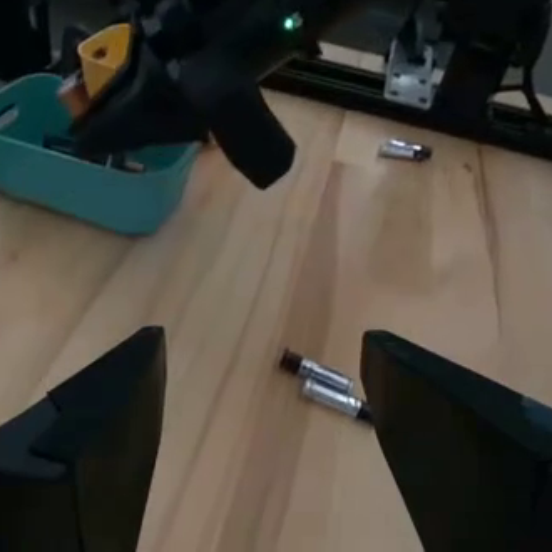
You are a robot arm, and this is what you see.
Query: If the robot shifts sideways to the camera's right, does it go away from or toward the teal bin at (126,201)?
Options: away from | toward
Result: away from
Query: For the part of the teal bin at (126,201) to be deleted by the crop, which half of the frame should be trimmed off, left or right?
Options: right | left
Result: left
